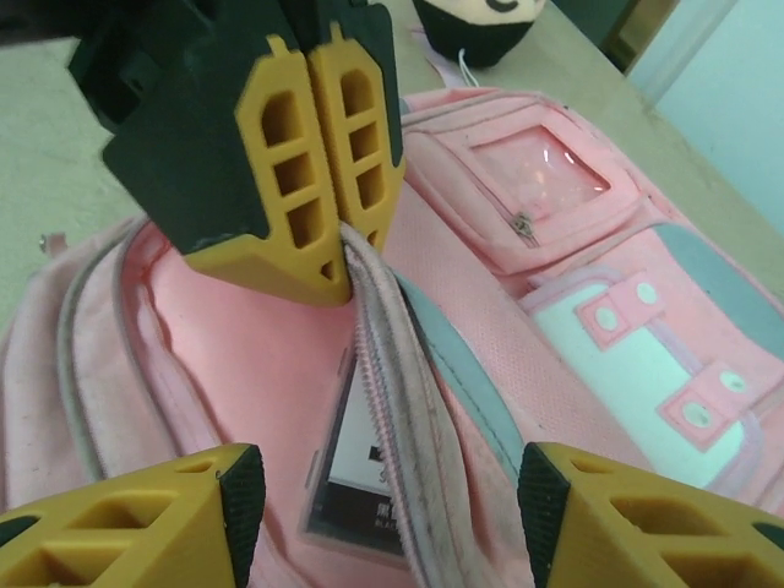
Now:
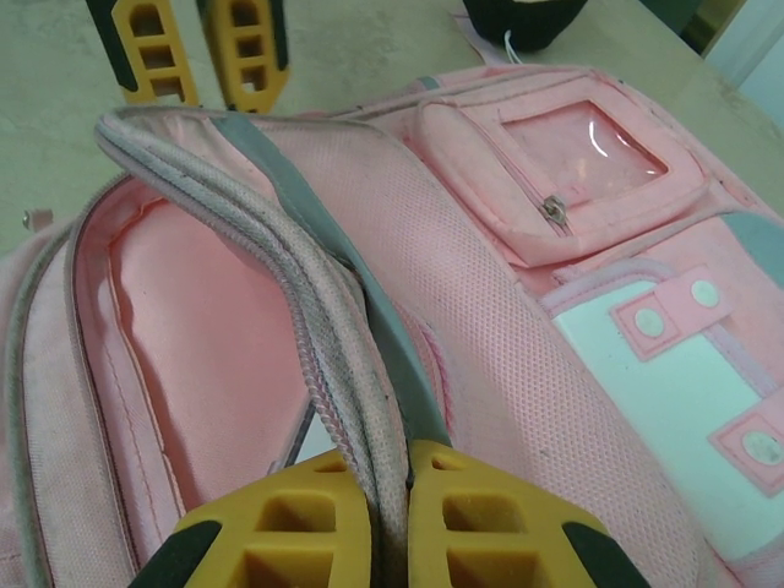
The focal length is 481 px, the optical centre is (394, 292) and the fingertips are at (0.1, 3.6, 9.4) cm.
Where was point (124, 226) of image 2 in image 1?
[153, 258]
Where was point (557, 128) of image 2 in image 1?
[517, 150]
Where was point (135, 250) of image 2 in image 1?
[164, 279]
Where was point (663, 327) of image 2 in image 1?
[617, 322]
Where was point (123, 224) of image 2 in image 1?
[151, 257]
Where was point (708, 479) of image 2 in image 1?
[657, 441]
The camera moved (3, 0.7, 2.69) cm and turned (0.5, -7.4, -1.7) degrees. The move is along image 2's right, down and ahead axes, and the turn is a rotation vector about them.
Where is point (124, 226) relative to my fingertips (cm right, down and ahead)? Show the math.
In image 1: (153, 258)
Lens distortion: small
With the camera's turn undone = (153, 258) rotated by (-0.5, 7.4, 1.7) degrees = (227, 258)
Shift in x = 227 - 124 = 103 px
Pixels from centre = 227 - 394 = -167 px
Depth = (focal length * move right - pixels from centre * move ahead) / shift = (481 * 3 - (-167) * 2.69) / 103 = (1443 - (-449.23)) / 103 = 1892.23 / 103 = 18.4 cm
Right of the camera ≈ -10.5 cm
Down from the camera ≈ -2.6 cm
From the fingertips = (right, down, depth) - fingertips = (-10.5, -2.6, 18.4) - (0.1, 3.6, 9.4) = (-10.6, -6.2, 9.0) cm
Would the fingertips close on that exact spot? no
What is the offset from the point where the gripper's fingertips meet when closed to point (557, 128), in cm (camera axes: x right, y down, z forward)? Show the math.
In image 1: (517, 150)
Lens distortion: small
With the camera's turn undone = (517, 150) rotated by (-0.5, 7.4, 1.7) degrees = (590, 153)
Shift in x = 590 - 557 = 33 px
Pixels from centre = 590 - 394 = 196 px
Depth = (focal length * move right - pixels from centre * move ahead) / shift = (481 * 3 - 196 * 2.69) / 33 = (1443 - 527.24) / 33 = 915.76 / 33 = 27.8 cm
Right of the camera ≈ 9.5 cm
Down from the camera ≈ -9.6 cm
From the fingertips = (right, down, depth) - fingertips = (9.5, -9.6, 27.8) - (0.1, 3.6, 9.4) = (9.4, -13.2, 18.4) cm
Would the fingertips close on that exact spot? no
